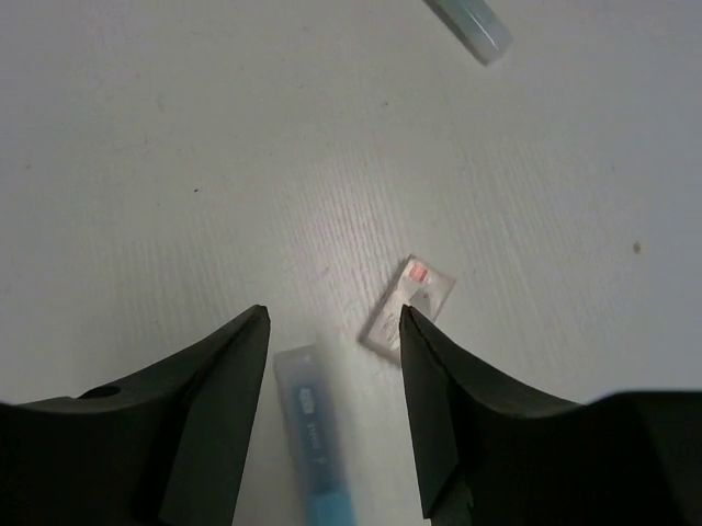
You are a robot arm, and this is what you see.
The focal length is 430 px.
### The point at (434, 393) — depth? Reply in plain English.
9.5cm from the camera.

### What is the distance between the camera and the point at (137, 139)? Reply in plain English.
24.2cm or so.

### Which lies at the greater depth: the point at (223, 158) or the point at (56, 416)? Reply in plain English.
I'd go with the point at (223, 158).

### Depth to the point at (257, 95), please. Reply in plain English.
25.6cm.

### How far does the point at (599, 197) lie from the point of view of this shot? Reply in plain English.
Around 27.9cm.

